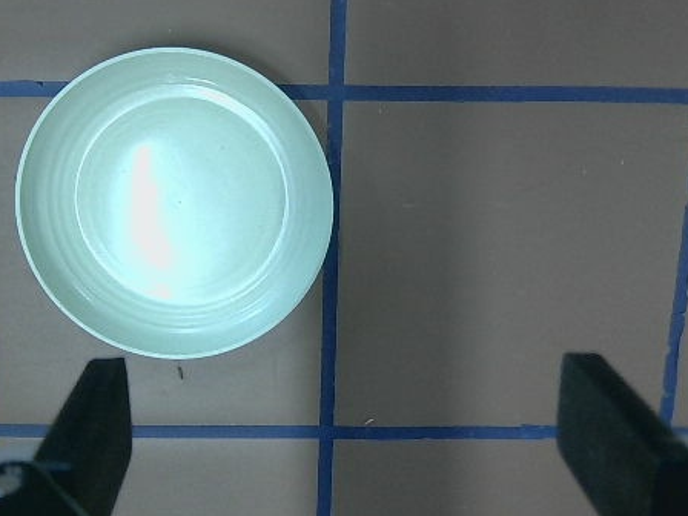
1. Across, is the plate at [175, 201] bigger than 4.1 inches? True or false?
True
